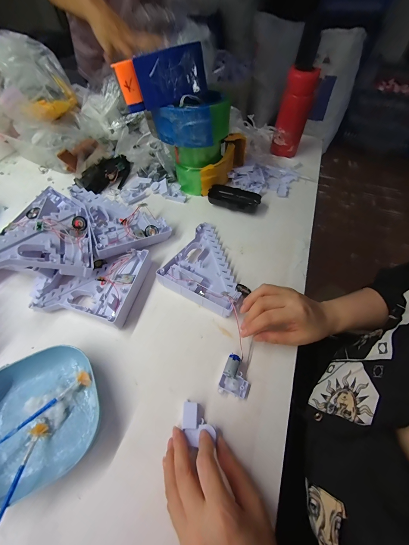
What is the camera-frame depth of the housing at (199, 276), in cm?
39.8
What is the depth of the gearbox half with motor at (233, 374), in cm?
29.9
